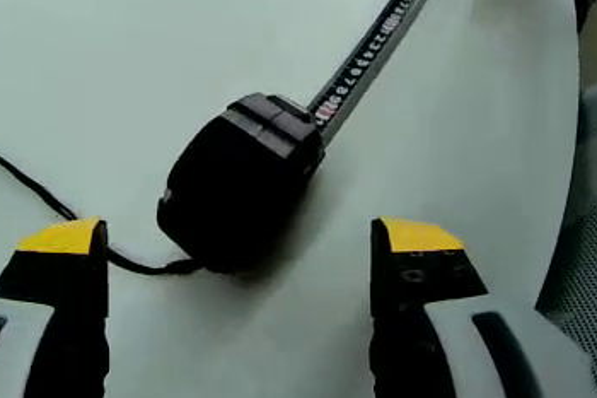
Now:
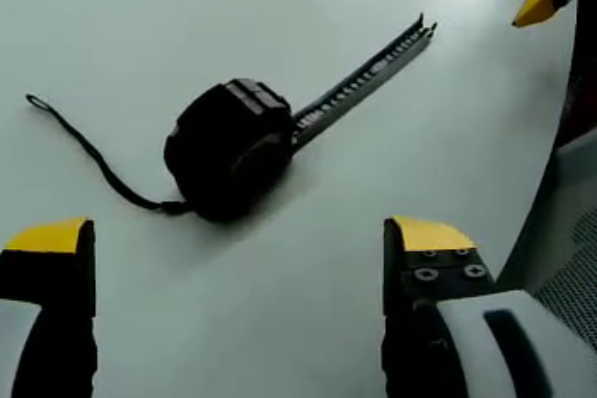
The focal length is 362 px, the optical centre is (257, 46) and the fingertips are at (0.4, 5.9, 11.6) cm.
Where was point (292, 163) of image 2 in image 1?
[317, 174]
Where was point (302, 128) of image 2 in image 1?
[322, 126]
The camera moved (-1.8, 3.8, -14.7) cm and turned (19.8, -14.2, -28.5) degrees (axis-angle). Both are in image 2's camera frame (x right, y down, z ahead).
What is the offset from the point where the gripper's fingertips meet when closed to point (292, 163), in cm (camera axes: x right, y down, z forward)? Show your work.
Match in image 1: (317, 174)
Lens distortion: small
Without the rotation = (317, 174) rotated by (-19.8, 14.2, 28.5) degrees = (309, 396)
Parallax in y = 396 − 163 = 233 px
Pixels from centre = 396 − 46 = 350 px
Depth = (focal length × move down − pixels from centre × move ahead) / parallax = (362 × 3.8 − 350 × (-14.7)) / 233 = (1375.6 − (-5145)) / 233 = 6520.6 / 233 = 28.0 cm
Right of the camera ≈ 2.8 cm
Down from the camera ≈ 9.4 cm
Offset = (right, down, depth) − fingertips = (2.8, 9.4, 28.0) − (0.4, 5.9, 11.6) = (2.4, 3.5, 16.4) cm
Between the fingers? no
